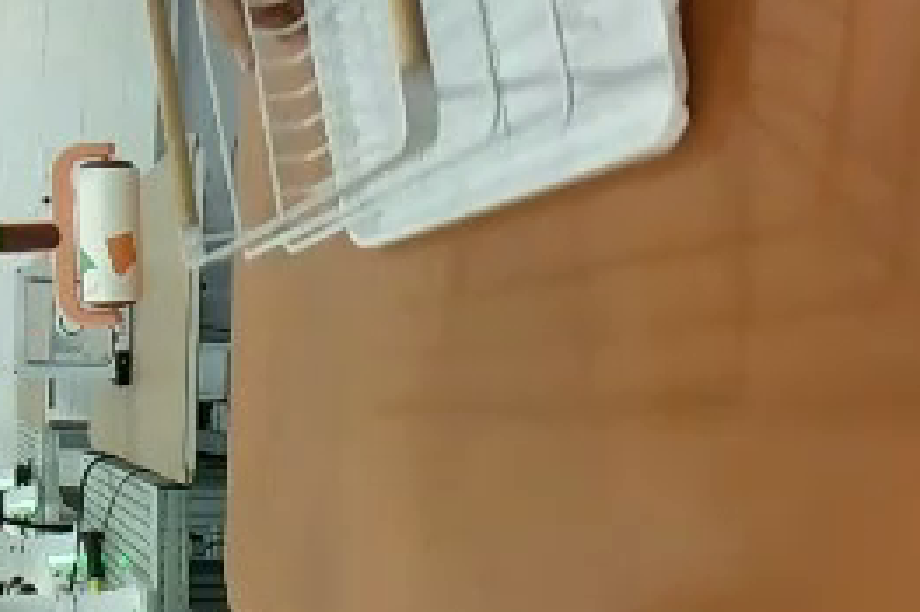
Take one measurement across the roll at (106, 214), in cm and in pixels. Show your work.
Actual span: about 10.6 cm
Opposite edges: (105, 162), (110, 305)
Apparent span = sqrt((110 - 105)^2 + (305 - 162)^2) = 143 px
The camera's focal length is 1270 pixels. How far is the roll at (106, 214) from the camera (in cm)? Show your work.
Depth = focal length * actual span / apparent span = 1270 * 10.6 / 143 = 94.1 cm
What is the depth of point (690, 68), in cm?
56.5
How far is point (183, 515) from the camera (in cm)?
201.7
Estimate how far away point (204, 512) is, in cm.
202.2
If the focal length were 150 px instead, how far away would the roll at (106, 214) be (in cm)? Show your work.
Depth = focal length * actual span / apparent span = 150 * 10.6 / 143 = 11.1 cm
